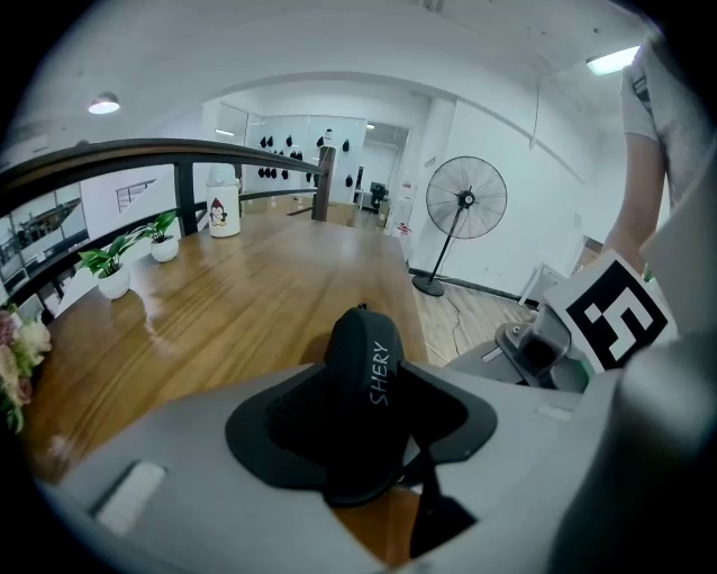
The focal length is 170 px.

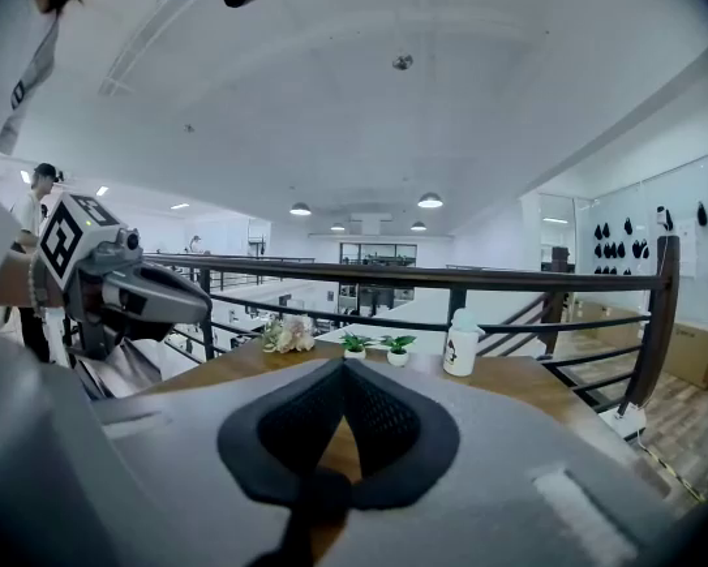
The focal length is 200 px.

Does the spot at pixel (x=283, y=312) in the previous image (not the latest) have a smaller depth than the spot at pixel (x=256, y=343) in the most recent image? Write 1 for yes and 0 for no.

1

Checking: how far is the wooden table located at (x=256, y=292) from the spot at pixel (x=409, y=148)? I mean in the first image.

3726 millimeters

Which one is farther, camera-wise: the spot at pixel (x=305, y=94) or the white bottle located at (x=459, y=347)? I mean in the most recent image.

the spot at pixel (x=305, y=94)

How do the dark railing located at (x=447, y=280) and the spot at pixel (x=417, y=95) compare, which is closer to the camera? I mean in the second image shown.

the dark railing located at (x=447, y=280)

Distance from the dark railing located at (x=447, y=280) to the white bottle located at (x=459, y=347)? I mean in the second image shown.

299 millimeters

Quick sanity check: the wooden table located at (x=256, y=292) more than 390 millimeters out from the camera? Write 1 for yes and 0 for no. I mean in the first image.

0

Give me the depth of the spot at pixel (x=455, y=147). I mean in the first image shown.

1303 millimeters

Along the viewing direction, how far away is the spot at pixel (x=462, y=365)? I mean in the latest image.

491 millimeters

